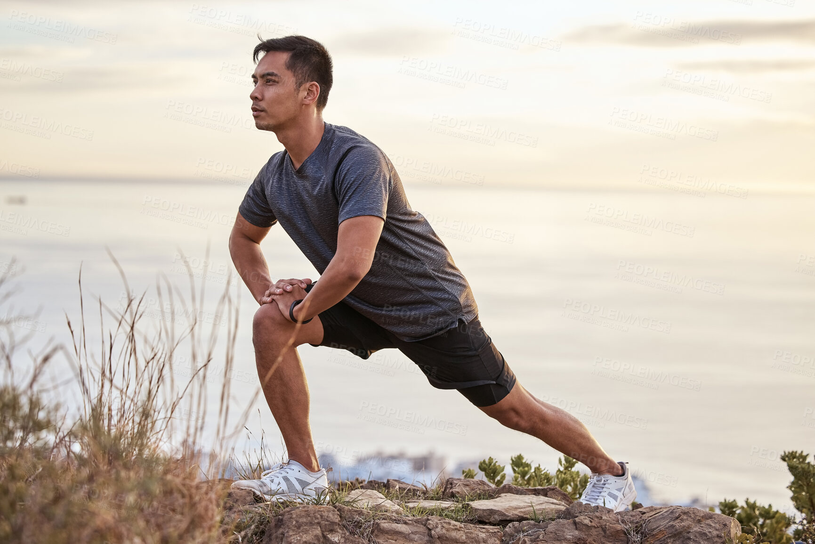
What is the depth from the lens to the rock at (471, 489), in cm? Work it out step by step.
Edges: (443, 487), (495, 488)
True size across the line of sight ≈ 28.8 cm
Size in pixels = √((495 − 443)² + (488 − 487)²) = 52 px
Focal length ≈ 800 px
Distance from the camera = focal length × true size ÷ size in pixels = 800 × 28.8 ÷ 52 = 443.1 cm
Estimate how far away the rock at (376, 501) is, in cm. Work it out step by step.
Edges: (344, 499), (402, 509)
True size across the line of sight ≈ 28.1 cm
Size in pixels = √((402 − 344)² + (509 − 499)²) = 59 px
Distance from the camera = focal length × true size ÷ size in pixels = 800 × 28.1 ÷ 59 = 381.0 cm
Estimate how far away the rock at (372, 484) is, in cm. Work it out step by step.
Edges: (361, 485), (384, 488)
True size across the line of sight ≈ 13.4 cm
Size in pixels = √((384 − 361)² + (488 − 485)²) = 23 px
Distance from the camera = focal length × true size ÷ size in pixels = 800 × 13.4 ÷ 23 = 466.1 cm
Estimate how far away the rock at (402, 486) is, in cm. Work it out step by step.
Edges: (385, 482), (424, 492)
True size across the line of sight ≈ 22.6 cm
Size in pixels = √((424 − 385)² + (492 − 482)²) = 40 px
Distance from the camera = focal length × true size ÷ size in pixels = 800 × 22.6 ÷ 40 = 452.0 cm
